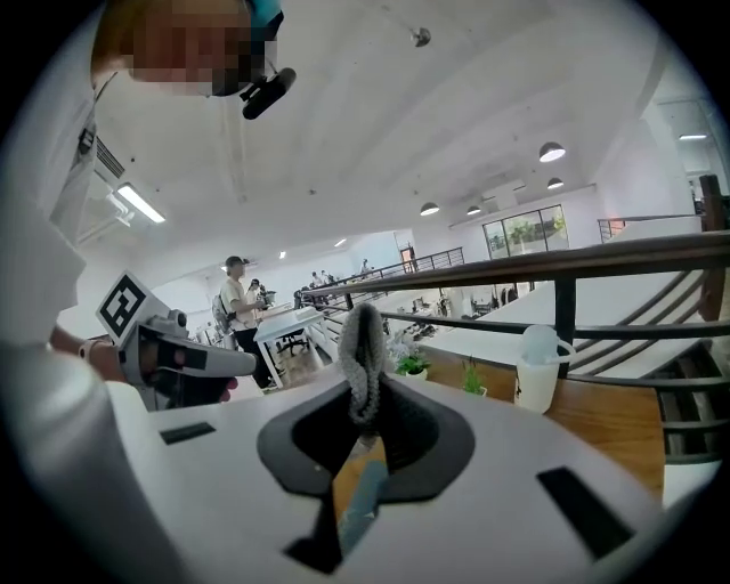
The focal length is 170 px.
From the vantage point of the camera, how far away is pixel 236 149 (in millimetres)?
1790

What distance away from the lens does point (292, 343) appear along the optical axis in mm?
3065

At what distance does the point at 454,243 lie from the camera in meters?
5.692

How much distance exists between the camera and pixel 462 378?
41.5 centimetres

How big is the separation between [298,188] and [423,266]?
432.3 cm

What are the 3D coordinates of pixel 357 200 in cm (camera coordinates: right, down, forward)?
(-24.8, -224.6, 401.2)

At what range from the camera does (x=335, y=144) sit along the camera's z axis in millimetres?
2556

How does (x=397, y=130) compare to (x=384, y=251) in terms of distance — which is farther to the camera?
(x=384, y=251)

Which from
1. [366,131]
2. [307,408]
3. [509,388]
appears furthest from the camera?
[366,131]

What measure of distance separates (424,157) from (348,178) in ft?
6.019

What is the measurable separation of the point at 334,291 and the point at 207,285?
18.277 ft

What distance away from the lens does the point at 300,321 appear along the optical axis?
5.963ft

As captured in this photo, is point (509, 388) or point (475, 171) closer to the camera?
point (509, 388)

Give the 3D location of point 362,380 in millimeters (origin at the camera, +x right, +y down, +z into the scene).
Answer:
(-3, 45, 82)

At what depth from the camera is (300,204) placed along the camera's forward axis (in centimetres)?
353.0

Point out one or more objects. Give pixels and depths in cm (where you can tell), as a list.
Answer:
- notebook (361,503)
- cloth (366,348): 9.8 cm

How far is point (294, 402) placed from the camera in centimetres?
6.6

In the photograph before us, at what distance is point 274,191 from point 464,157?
4.412 meters
